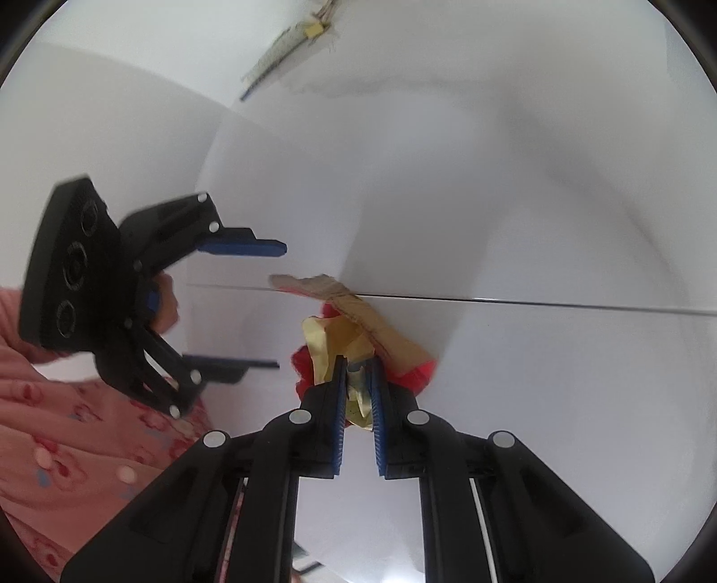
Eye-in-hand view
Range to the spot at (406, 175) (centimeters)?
16.8 cm
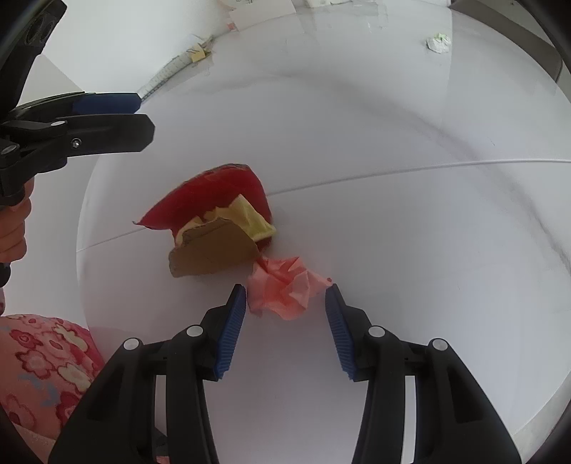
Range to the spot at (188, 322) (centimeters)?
16.4 cm
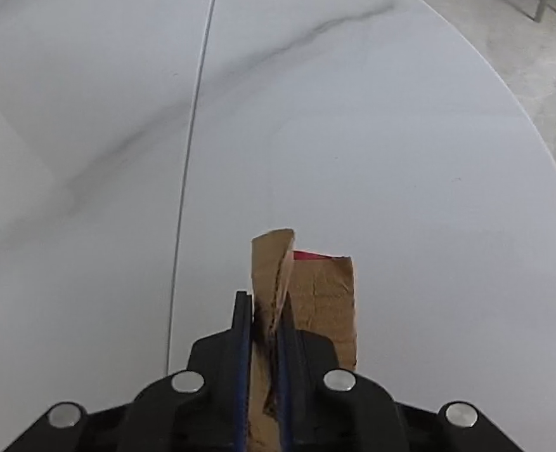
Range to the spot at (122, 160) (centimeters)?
23.2 cm
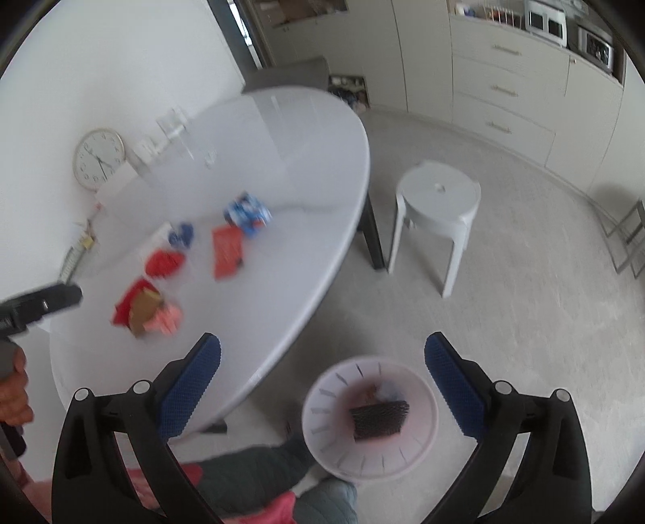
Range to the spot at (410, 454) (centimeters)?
35.9 cm
